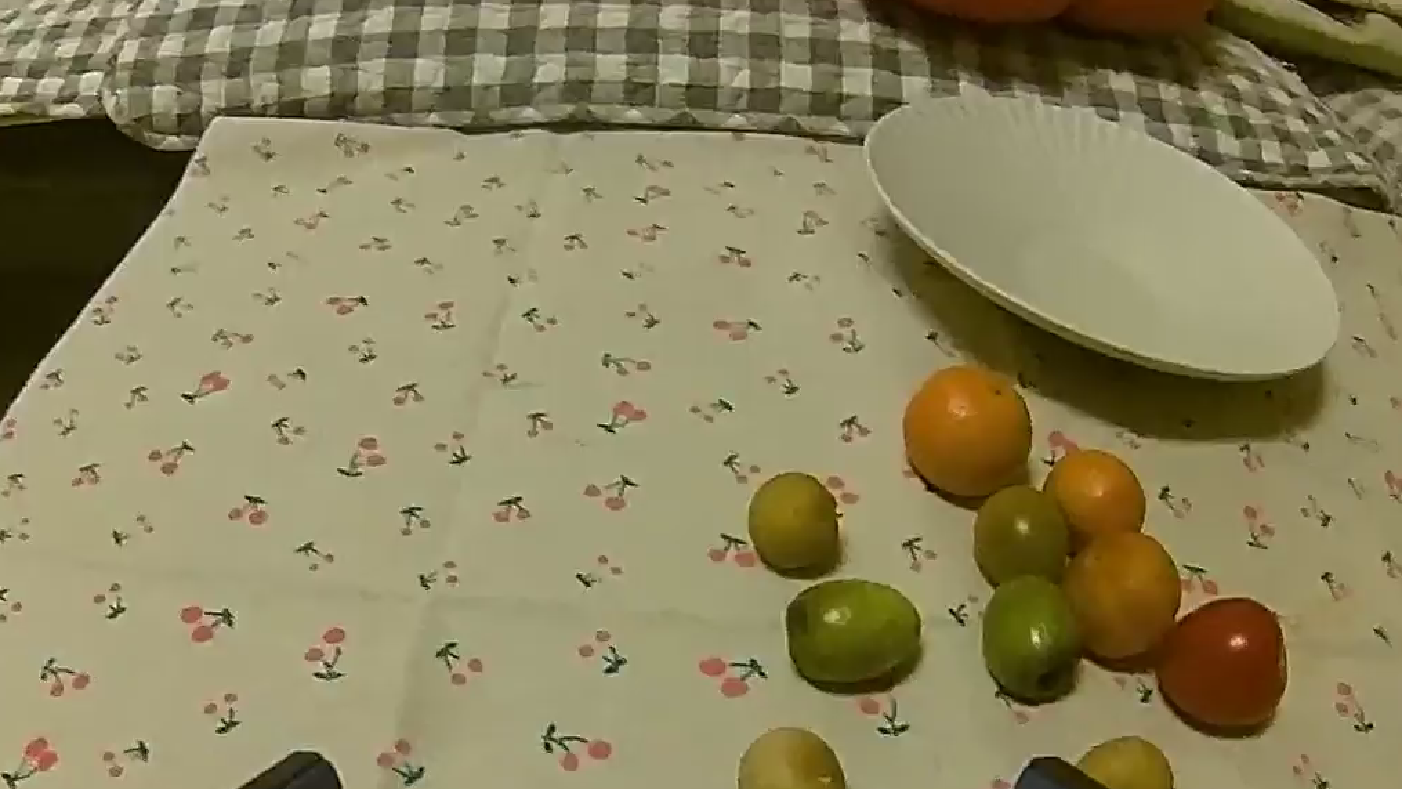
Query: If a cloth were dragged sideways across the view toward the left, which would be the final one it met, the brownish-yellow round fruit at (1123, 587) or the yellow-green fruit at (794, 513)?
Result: the yellow-green fruit
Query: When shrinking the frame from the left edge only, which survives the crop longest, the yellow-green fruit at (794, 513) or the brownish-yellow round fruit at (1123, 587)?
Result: the brownish-yellow round fruit
